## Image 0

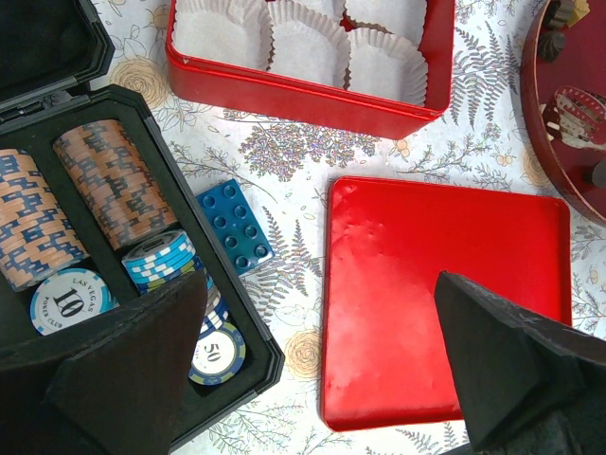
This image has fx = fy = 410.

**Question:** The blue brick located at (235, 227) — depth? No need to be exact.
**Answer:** 0.29 m.

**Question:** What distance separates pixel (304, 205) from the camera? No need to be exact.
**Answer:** 0.33 m.

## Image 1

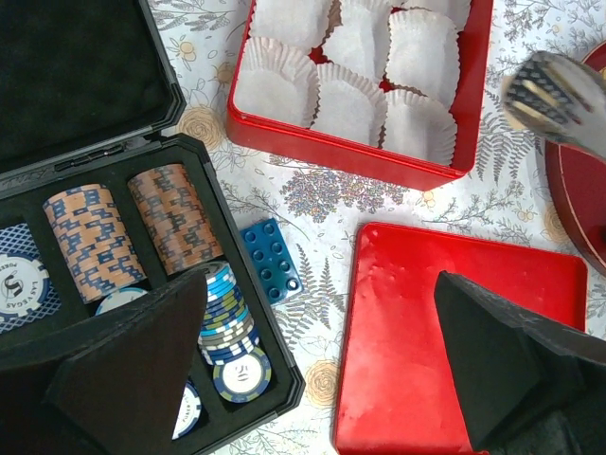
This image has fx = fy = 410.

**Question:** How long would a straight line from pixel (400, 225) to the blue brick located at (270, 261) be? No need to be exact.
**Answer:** 0.12 m.

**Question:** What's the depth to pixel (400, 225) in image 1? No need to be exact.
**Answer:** 0.36 m.

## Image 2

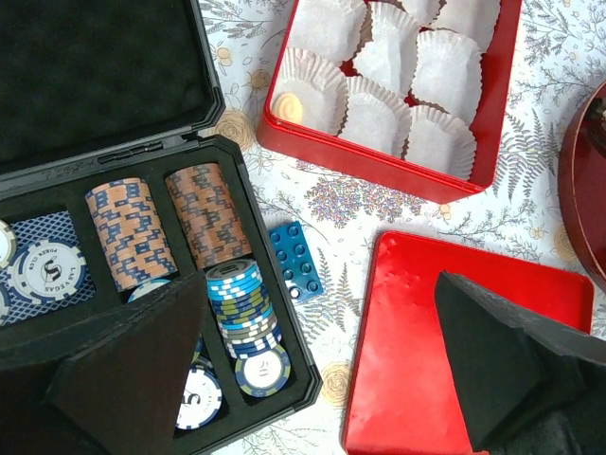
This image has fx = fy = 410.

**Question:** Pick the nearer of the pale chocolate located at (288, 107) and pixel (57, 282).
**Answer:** Pixel (57, 282).

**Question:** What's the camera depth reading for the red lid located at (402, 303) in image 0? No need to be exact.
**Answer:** 0.34 m.

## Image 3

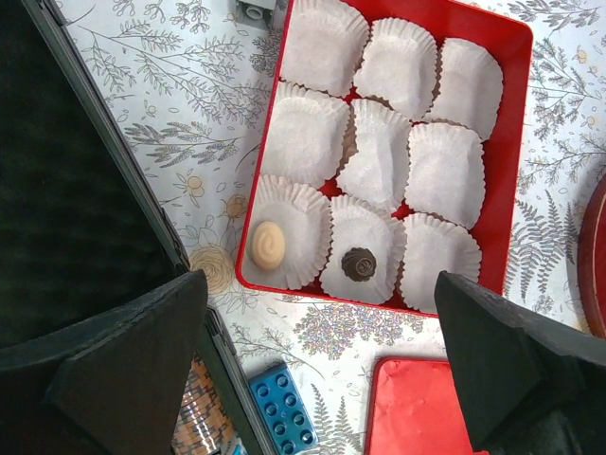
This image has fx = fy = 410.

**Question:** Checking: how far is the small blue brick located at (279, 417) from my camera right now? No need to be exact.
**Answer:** 0.31 m.

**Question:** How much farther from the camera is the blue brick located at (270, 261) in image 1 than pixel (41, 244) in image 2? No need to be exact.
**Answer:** 0.05 m.

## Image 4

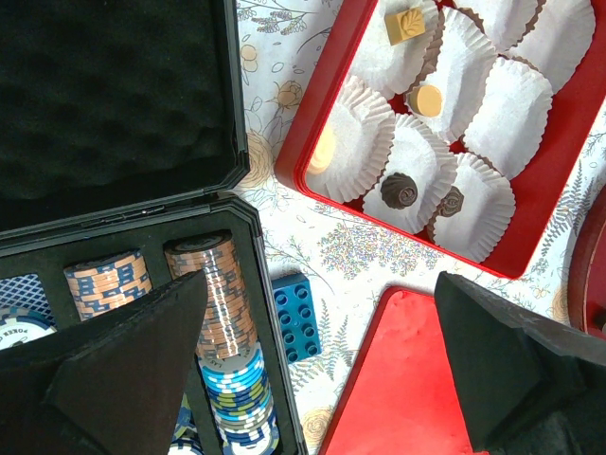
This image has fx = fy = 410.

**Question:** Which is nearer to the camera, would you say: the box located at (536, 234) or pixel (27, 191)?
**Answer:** Pixel (27, 191).

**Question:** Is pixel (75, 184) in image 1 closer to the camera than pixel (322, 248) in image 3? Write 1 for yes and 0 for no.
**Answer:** 1

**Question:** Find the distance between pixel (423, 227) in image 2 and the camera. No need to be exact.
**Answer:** 0.38 m.

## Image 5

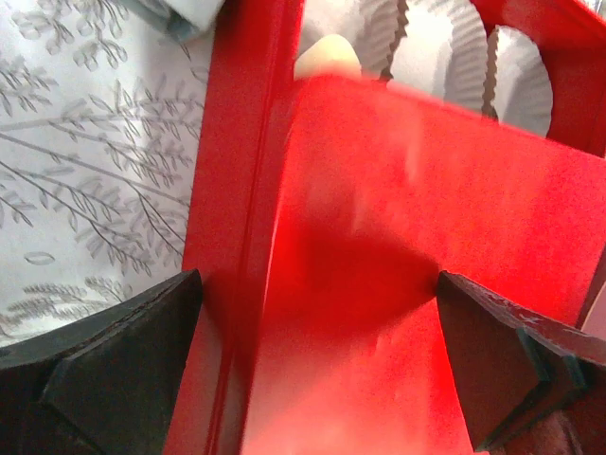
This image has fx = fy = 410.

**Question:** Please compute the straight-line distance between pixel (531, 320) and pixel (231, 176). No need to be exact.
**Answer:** 0.10 m.

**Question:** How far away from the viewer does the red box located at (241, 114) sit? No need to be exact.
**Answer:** 0.13 m.

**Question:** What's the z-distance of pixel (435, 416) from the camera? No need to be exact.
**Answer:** 0.17 m.

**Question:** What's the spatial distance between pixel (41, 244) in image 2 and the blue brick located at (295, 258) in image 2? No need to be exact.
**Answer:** 0.18 m.

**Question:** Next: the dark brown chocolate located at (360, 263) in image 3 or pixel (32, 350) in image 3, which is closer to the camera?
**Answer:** Pixel (32, 350) in image 3.

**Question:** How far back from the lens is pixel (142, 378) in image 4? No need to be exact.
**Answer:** 0.10 m.

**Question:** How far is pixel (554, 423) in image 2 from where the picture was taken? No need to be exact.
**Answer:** 0.07 m.

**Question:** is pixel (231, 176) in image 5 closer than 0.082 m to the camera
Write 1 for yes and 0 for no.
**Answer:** 0

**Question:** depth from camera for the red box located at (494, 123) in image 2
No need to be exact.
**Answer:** 0.36 m.

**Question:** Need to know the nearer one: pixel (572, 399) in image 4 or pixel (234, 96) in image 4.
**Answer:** Pixel (572, 399) in image 4.

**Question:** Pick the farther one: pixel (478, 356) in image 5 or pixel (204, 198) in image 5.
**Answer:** Pixel (204, 198) in image 5.

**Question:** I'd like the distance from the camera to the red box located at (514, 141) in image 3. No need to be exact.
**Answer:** 0.32 m.

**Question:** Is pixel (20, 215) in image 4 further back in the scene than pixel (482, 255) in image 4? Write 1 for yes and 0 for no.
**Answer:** 0

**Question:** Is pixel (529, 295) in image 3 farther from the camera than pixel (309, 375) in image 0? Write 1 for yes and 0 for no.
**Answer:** 1

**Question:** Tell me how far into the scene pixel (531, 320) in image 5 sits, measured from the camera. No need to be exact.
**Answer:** 0.09 m.

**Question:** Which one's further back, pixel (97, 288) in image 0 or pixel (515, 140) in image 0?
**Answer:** Pixel (515, 140) in image 0.

